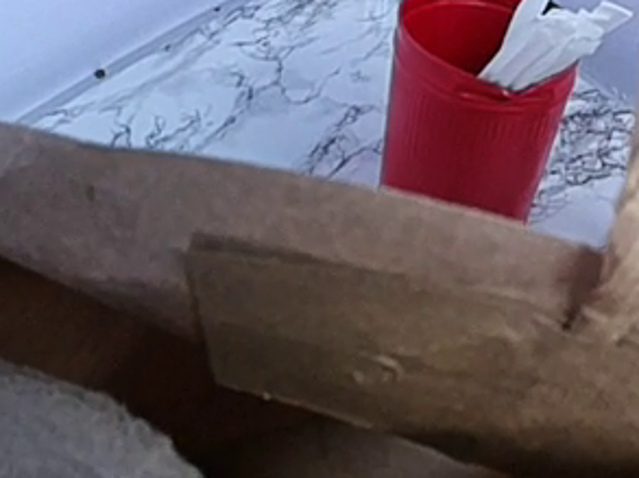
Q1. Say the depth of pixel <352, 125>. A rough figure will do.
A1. Approximately 56 cm.

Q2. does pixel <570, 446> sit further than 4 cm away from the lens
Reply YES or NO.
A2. YES

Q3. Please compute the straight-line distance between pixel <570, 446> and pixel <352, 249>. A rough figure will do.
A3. It comes to 4 cm.

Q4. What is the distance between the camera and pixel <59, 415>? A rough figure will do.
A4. Its depth is about 7 cm.

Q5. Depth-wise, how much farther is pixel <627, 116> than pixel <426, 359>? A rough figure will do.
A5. 50 cm more distance.

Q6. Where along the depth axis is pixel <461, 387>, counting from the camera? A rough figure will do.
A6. I'd say 7 cm.

